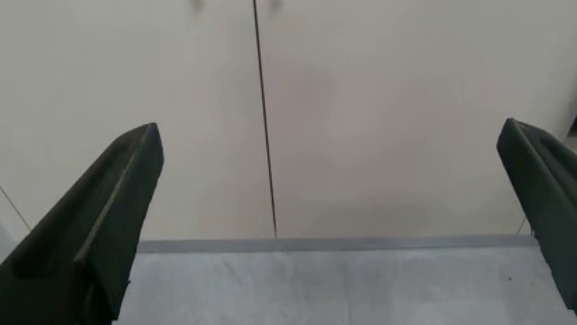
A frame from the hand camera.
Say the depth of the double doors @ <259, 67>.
Roughly 52.6 centimetres.

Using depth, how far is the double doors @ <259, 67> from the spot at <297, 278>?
Roughly 42.6 centimetres.

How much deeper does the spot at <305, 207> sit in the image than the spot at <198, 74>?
Roughly 16.5 centimetres.

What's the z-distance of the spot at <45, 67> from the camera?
Roughly 52.2 centimetres.

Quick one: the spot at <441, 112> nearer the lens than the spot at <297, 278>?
Yes.

